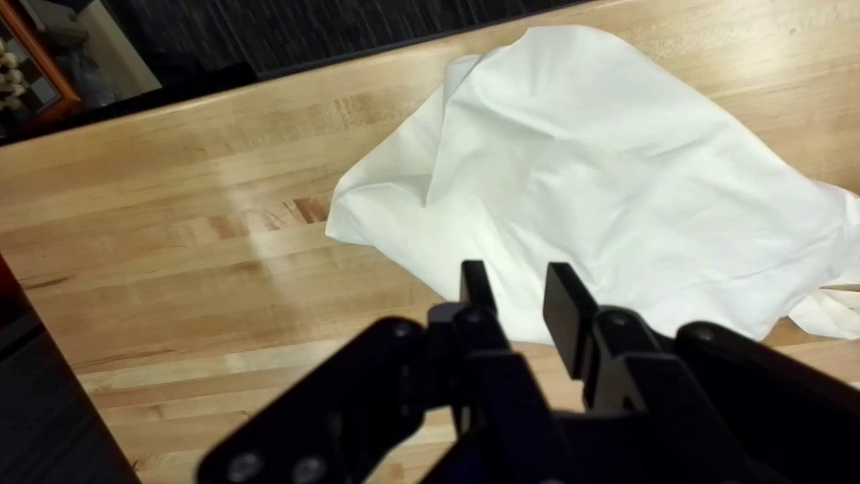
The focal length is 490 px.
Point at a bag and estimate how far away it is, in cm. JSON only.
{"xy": [605, 169], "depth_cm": 29.7}
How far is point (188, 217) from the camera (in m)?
0.483
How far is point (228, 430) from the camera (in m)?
0.595
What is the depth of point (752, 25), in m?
0.369
